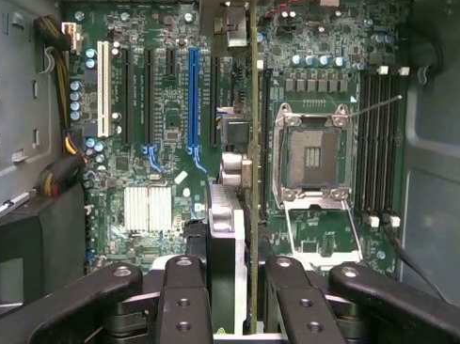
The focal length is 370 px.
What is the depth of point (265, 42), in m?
0.348
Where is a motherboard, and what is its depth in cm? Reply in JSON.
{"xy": [155, 95], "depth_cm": 34.7}
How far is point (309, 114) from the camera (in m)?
0.352
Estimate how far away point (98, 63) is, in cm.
33.0
